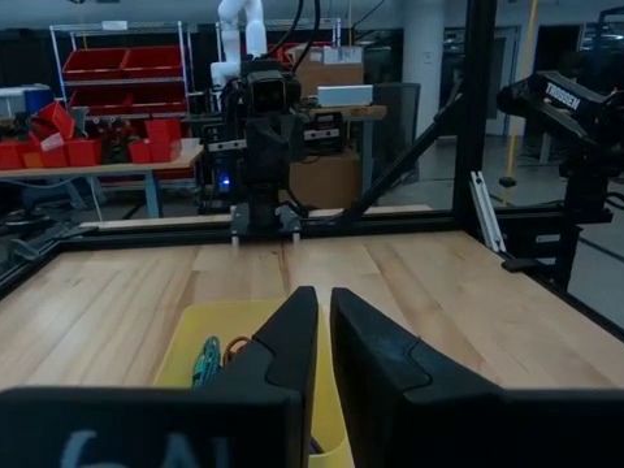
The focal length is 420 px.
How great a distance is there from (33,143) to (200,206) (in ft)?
5.12

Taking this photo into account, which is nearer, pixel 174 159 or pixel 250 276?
pixel 250 276

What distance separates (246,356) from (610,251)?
336.8 centimetres

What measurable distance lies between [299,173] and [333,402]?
1906mm

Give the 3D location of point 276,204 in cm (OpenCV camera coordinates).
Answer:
(-6.5, -5.2, 74.8)

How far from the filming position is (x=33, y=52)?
12.435 ft

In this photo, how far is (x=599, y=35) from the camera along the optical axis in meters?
4.74

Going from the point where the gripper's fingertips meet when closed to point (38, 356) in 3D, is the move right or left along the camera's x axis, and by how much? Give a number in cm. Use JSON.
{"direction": "left", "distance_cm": 29.1}

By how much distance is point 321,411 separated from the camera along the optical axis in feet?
1.12

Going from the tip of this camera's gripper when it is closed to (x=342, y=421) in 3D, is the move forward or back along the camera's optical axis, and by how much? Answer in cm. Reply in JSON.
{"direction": "forward", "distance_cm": 22.1}

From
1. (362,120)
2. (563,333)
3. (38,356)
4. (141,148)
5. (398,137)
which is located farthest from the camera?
(398,137)

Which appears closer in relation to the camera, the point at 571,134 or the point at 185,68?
the point at 571,134

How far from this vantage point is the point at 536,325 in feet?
1.55

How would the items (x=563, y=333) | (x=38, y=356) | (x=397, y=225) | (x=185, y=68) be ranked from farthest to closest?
(x=185, y=68) → (x=397, y=225) → (x=563, y=333) → (x=38, y=356)

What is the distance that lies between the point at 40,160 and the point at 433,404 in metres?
2.31

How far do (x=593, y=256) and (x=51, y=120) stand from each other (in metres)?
3.29

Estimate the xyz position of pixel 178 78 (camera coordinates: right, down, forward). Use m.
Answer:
(-1.164, -1.353, 3.613)

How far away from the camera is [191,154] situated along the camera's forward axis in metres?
2.19

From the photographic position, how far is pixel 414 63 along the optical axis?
14.756 feet

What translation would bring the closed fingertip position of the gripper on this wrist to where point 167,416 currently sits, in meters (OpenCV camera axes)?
(-0.017, -0.005, -0.076)

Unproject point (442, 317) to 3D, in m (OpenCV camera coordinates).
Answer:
(0.149, 0.096, 0.489)

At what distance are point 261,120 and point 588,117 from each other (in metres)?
0.65

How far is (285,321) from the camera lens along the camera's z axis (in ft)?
0.27

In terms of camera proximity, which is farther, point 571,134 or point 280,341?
point 571,134

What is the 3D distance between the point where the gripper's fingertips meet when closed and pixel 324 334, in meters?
0.35

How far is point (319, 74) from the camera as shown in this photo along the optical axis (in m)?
2.38

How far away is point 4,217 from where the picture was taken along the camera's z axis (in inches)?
127.06
